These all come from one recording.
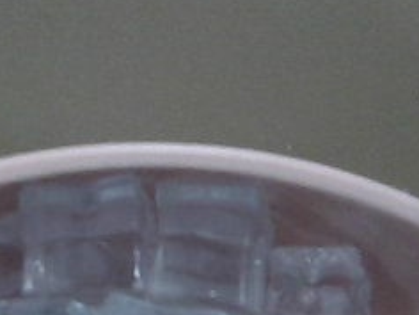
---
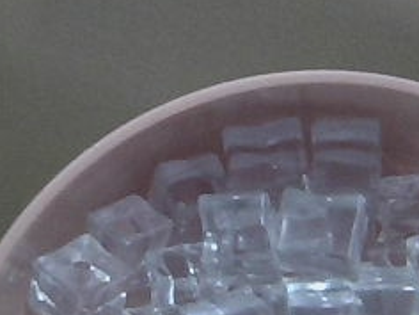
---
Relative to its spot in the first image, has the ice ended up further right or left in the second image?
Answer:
right
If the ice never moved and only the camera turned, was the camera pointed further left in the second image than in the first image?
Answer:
yes
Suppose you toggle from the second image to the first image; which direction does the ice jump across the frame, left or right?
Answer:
left
